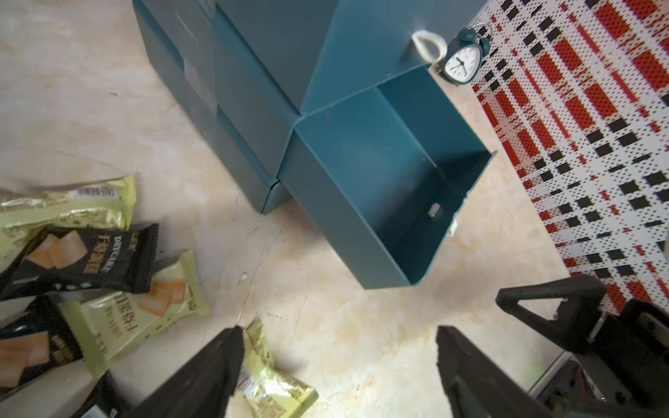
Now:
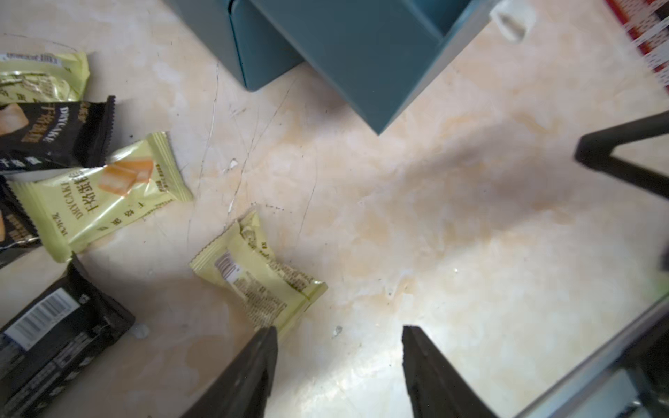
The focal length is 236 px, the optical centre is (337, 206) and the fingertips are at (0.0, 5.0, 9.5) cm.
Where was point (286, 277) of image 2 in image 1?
[288, 387]
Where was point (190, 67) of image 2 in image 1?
[215, 190]
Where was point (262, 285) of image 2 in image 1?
[270, 396]
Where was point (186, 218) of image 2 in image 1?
[202, 327]
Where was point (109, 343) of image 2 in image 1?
out of view
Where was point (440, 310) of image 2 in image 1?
[393, 400]
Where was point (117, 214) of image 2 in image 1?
[150, 330]
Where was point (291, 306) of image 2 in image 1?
[288, 412]
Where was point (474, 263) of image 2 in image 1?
[418, 359]
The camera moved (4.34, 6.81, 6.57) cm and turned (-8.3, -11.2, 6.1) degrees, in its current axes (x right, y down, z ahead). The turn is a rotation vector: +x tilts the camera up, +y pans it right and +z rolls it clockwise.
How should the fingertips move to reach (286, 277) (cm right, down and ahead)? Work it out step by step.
Same point in image 1: (288, 387)
Lens distortion: small
With the camera's turn undone = (288, 387) rotated by (8.3, 11.2, -6.1) degrees = (353, 337)
Shift in x = 353 - 286 = 67 px
Pixels from centre = 353 - 337 = 16 px
Depth = (focal length * move right - pixels from centre * move ahead) / shift = (236 * 4.34 - 16 * 6.57) / 67 = (1024.24 - 105.12) / 67 = 919.12 / 67 = 13.7 cm
Right of the camera ~ -3.0 cm
Down from the camera ~ 3.9 cm
Offset = (right, down, depth) - fingertips = (-3.0, 3.9, 13.7) - (0.0, 5.0, 9.5) = (-3.0, -1.1, 4.2) cm
Between the fingers? no
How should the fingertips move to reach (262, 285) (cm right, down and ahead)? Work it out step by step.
Same point in image 1: (270, 396)
Lens distortion: small
With the camera's turn undone = (270, 396) rotated by (8.3, 11.2, -6.1) degrees = (338, 344)
Shift in x = 338 - 262 = 76 px
Pixels from centre = 338 - 337 = 1 px
Depth = (focal length * move right - pixels from centre * move ahead) / shift = (236 * 4.34 - 1 * 6.57) / 76 = (1024.24 - 6.57) / 76 = 1017.67 / 76 = 13.4 cm
Right of the camera ~ -4.3 cm
Down from the camera ~ 4.2 cm
Offset = (right, down, depth) - fingertips = (-4.3, 4.2, 13.4) - (0.0, 5.0, 9.5) = (-4.3, -0.8, 3.9) cm
Between the fingers? no
